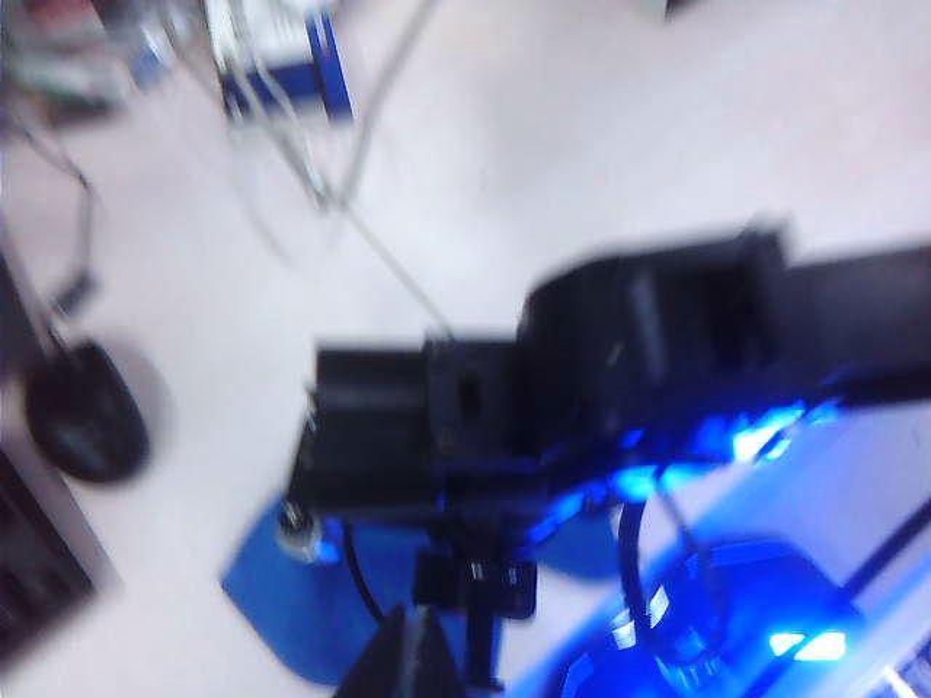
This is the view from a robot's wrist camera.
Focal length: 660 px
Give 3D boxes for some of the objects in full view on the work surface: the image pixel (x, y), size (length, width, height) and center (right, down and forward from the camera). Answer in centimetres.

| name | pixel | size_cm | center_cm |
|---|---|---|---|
| black computer mouse | [80, 412] | [9.5, 6.2, 3.3] | [-24.6, 4.6, 44.3] |

